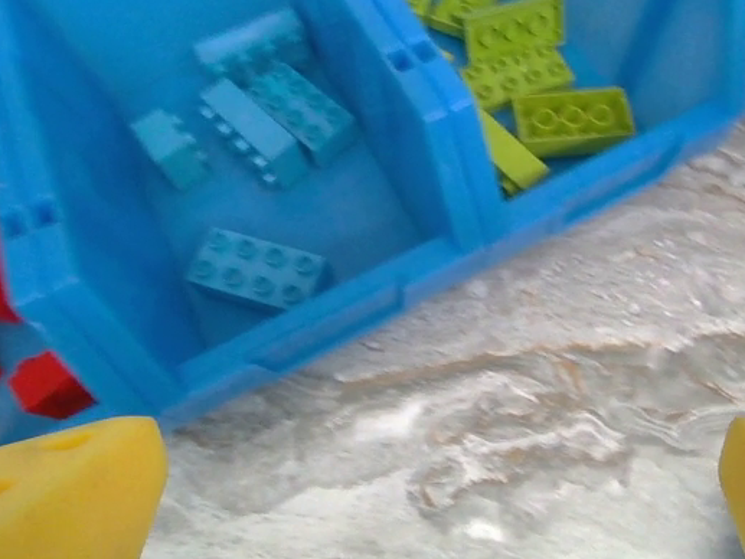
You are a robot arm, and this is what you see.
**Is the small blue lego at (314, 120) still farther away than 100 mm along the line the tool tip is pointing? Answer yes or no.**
yes

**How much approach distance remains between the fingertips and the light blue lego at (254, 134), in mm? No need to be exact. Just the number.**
232

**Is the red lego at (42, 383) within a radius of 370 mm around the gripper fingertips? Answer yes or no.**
yes

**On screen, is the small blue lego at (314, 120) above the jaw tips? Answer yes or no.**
yes

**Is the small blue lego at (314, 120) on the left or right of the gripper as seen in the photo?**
left

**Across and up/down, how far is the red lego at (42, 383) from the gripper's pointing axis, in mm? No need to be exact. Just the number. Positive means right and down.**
(-177, 95)

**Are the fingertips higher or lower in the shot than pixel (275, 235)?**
lower

